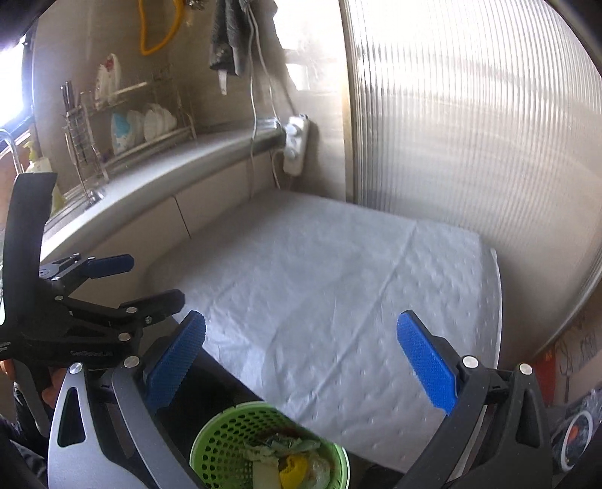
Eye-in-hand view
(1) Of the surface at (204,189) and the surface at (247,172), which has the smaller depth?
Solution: the surface at (204,189)
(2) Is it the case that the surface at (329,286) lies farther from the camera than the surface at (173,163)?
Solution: no
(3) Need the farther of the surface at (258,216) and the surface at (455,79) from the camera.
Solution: the surface at (258,216)
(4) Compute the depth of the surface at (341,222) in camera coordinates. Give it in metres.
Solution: 0.441 m
